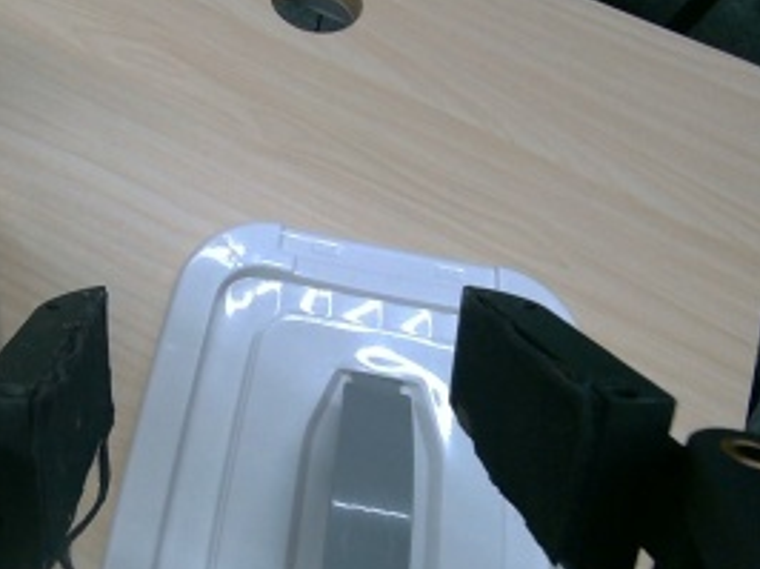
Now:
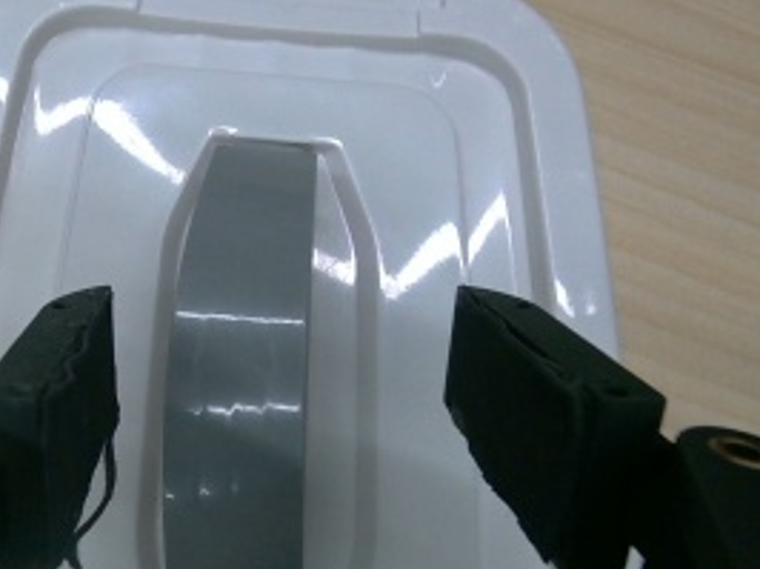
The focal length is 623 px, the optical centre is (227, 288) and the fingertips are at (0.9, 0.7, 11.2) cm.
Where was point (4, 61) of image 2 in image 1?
[205, 297]
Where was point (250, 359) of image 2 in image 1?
[376, 543]
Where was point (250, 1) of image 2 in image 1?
[367, 274]
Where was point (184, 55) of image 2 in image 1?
[320, 306]
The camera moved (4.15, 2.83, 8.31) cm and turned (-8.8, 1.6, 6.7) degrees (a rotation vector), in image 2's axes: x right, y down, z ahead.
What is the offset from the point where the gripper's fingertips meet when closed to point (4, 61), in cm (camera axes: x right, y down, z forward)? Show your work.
Same point in image 1: (205, 297)
Lens distortion: small
Without the rotation = (205, 297) rotated by (8.8, -1.6, -6.7) degrees = (183, 204)
Disparity in x = 183 - 4 = 179 px
Pixels from centre = 183 - 227 = -44 px
Depth = (focal length * move right - pixels from centre * move ahead) / disparity = (623 * 4.15 - (-44) * 8.31) / 179 = (2585.45 - (-365.64)) / 179 = 2951.09 / 179 = 16.5 cm
Right of the camera = (x - centre x) * depth / focal length = (4 - 227) * 16.5 / 623 = -5.9 cm
Down from the camera = (y - centre y) * depth / focal length = (61 - 288) * 16.5 / 623 = -6.0 cm
From the fingertips = (right, down, depth) - fingertips = (-5.9, -6.0, 16.5) - (0.9, 0.7, 11.2) = (-6.8, -6.7, 5.3) cm
Between the fingers? no
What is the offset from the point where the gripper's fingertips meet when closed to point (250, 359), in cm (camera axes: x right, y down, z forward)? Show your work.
Same point in image 1: (376, 543)
Lens distortion: small
Without the rotation = (376, 543) rotated by (8.8, -1.6, -6.7) degrees = (373, 419)
Disparity in x = 373 - 250 = 123 px
Pixels from centre = 373 - 227 = 146 px
Depth = (focal length * move right - pixels from centre * move ahead) / disparity = (623 * 4.15 - 146 * 8.31) / 123 = (2585.45 - 1213.26) / 123 = 1372.19 / 123 = 11.2 cm
Right of the camera = (x - centre x) * depth / focal length = (250 - 227) * 11.2 / 623 = 0.4 cm
Down from the camera = (y - centre y) * depth / focal length = (359 - 288) * 11.2 / 623 = 1.3 cm
From the fingertips = (right, down, depth) - fingertips = (0.4, 1.3, 11.2) - (0.9, 0.7, 11.2) = (-0.5, 0.6, 0.0) cm
Between the fingers? yes
